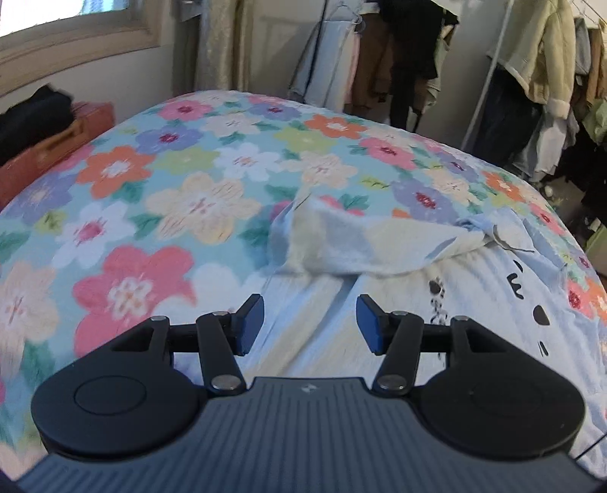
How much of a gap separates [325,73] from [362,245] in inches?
42.13

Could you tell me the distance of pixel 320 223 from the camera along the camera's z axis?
332 mm

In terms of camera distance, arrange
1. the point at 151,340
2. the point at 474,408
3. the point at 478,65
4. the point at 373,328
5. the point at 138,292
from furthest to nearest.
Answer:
the point at 478,65, the point at 138,292, the point at 373,328, the point at 151,340, the point at 474,408

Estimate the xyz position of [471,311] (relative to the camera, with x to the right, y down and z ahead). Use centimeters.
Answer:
(22.9, 8.5, 33.7)

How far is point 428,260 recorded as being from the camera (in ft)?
1.184

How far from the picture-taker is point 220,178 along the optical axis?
0.475 metres

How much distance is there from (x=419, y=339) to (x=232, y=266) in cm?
27.3

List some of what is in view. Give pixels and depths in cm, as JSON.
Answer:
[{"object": "floral bed", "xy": [170, 197], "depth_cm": 40.4}]

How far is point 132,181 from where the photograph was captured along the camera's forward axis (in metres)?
0.420

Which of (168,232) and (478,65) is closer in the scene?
(168,232)

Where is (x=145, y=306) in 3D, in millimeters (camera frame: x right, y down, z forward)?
(-167, 59, 259)

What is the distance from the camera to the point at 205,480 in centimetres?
3.6

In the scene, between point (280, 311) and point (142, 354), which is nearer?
point (142, 354)

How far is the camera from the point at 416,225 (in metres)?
0.389

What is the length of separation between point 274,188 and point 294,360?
306 millimetres

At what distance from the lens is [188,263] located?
1.037 feet

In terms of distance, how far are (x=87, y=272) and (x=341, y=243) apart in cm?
31.8

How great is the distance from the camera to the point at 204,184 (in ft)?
1.469
